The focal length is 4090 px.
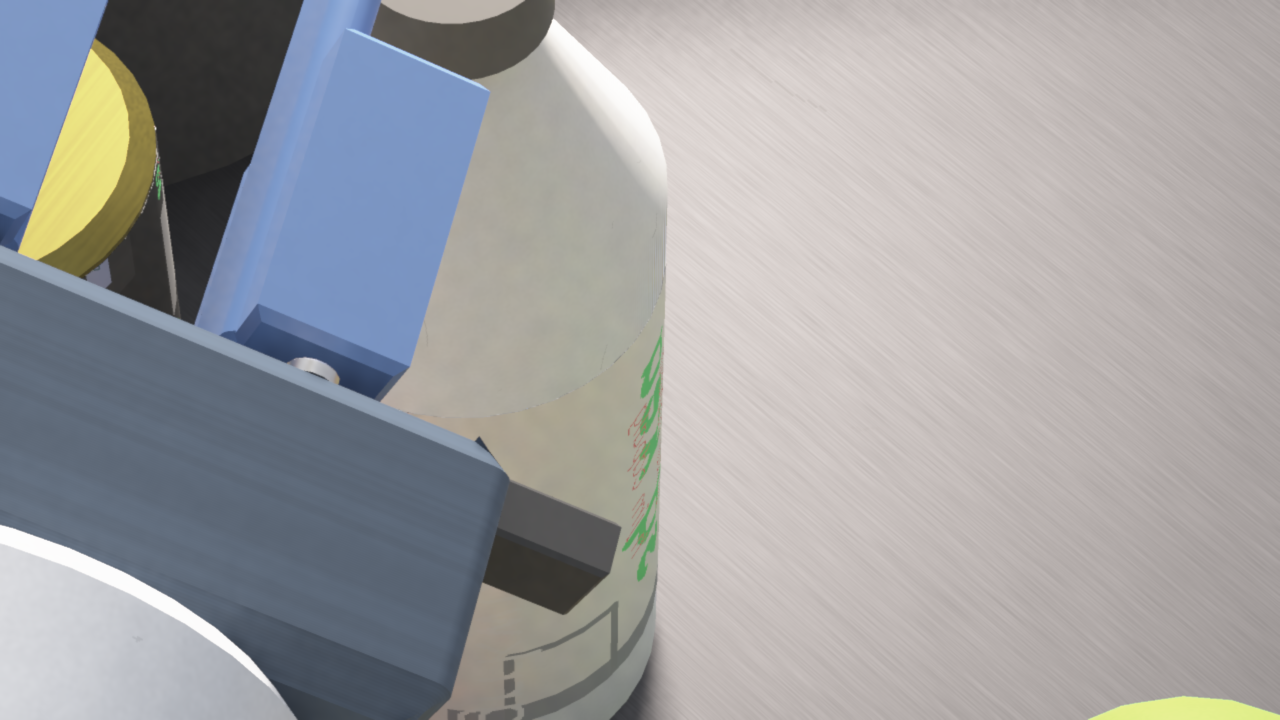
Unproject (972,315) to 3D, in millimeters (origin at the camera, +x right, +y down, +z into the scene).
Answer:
(64, -9, 792)

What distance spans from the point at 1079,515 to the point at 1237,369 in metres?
0.047

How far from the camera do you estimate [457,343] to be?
2.058 ft

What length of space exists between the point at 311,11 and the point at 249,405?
0.061 meters

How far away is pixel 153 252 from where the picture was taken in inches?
26.33

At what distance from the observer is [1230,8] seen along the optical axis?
839mm

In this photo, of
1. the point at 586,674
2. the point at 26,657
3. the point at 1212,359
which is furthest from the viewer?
the point at 1212,359

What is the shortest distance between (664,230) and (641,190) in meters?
0.013

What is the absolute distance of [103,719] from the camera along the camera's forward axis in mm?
325

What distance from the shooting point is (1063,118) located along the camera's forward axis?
822 millimetres

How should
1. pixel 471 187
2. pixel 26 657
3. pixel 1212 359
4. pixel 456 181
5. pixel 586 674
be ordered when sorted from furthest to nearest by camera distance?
pixel 1212 359 → pixel 586 674 → pixel 471 187 → pixel 456 181 → pixel 26 657

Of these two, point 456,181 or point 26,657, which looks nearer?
point 26,657

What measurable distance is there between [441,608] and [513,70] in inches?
10.55

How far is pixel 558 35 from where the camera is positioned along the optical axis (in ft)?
2.048

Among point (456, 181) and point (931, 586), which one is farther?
point (931, 586)

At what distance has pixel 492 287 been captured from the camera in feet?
2.047

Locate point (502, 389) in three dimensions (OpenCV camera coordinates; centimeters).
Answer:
(-2.1, 0.5, 63.8)

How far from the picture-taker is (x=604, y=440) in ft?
2.179

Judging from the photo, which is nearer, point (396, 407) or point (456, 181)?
point (456, 181)

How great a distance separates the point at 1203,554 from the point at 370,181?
411 millimetres

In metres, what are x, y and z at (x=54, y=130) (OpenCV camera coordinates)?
(-0.052, -0.020, 0.363)

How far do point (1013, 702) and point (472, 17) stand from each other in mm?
207

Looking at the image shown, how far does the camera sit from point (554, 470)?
661mm
